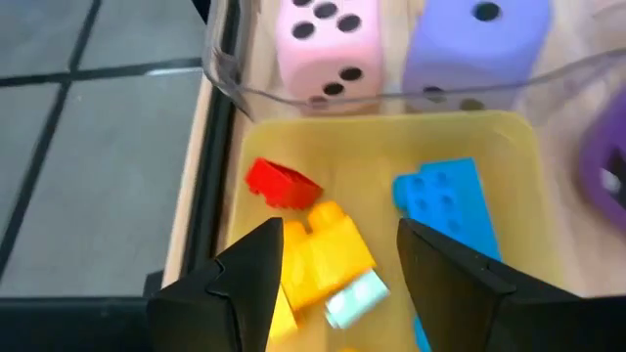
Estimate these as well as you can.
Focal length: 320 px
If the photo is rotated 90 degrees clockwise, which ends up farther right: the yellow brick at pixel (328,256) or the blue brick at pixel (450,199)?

The blue brick

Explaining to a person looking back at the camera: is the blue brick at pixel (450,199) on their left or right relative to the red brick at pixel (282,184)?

Left

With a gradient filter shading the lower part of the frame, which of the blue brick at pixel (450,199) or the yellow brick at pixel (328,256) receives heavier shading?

The yellow brick

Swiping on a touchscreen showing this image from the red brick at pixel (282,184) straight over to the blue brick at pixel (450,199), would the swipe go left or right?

Right

